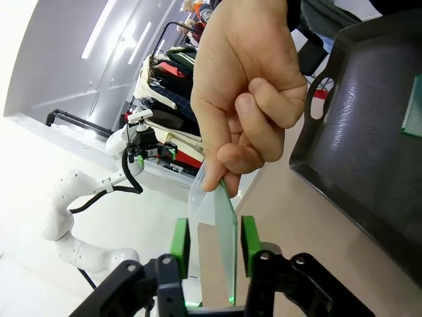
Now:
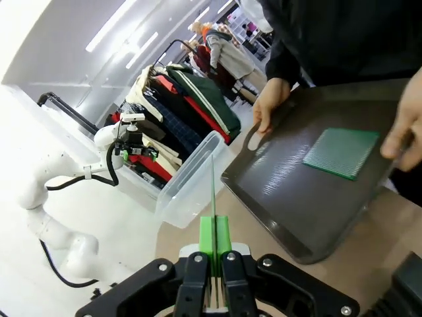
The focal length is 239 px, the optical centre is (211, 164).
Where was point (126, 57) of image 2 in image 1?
[126, 54]
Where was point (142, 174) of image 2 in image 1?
[170, 165]
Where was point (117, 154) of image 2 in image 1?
[131, 161]
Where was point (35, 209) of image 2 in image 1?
[63, 238]
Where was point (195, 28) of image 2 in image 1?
[186, 7]
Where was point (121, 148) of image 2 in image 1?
[135, 154]
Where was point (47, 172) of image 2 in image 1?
[65, 197]
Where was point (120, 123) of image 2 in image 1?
[128, 125]
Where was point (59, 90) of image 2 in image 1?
[67, 104]
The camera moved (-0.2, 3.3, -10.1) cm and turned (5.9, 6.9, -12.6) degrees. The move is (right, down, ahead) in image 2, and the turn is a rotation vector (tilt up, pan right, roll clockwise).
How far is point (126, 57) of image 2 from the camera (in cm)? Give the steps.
Match in image 1: (126, 54)
Lens distortion: too large to triangulate
Depth ≈ 432.0 cm
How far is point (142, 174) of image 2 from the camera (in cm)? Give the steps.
Match in image 1: (170, 165)
Lens distortion: small
Without the rotation = (170, 165) rotated by (-5.9, -6.9, 12.6) degrees = (138, 177)
Disparity in x = 138 - 142 = -4 px, too small to triangulate
Depth ≈ 274.5 cm
